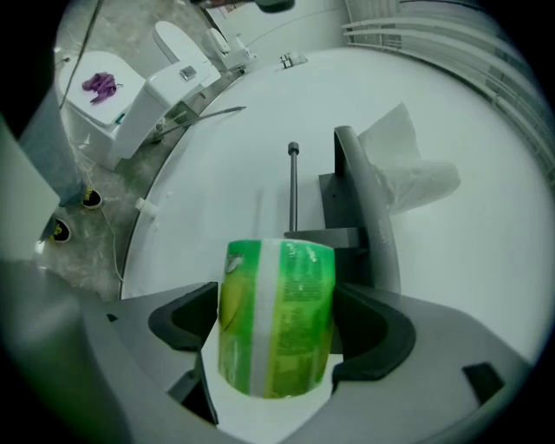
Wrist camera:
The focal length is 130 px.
Q: Does the green-wrapped roll located at <277, 316> lie beyond 1 inch of the camera?
Options: Yes | No
A: Yes
Q: Does the point at <225, 173> lie beyond 31 inches of the camera?
Options: Yes | No
A: No
Q: Does the point at <242, 232> lie beyond 7 inches of the camera?
Options: Yes | No
A: Yes
Q: Does the point at <301, 211> lie beyond 4 inches of the camera?
Options: No | Yes
A: Yes
Q: Does the point at <186, 274> lie beyond 6.6 inches of the camera?
Options: No | Yes
A: Yes
Q: Does the point at <279, 224> lie beyond 20 inches of the camera?
Options: No | Yes
A: No
Q: Report the point-to-point distance between the green-wrapped roll located at <277, 316> and the point at <198, 251>.
Options: 11.2 inches | 7.3 inches
A: 11.2 inches
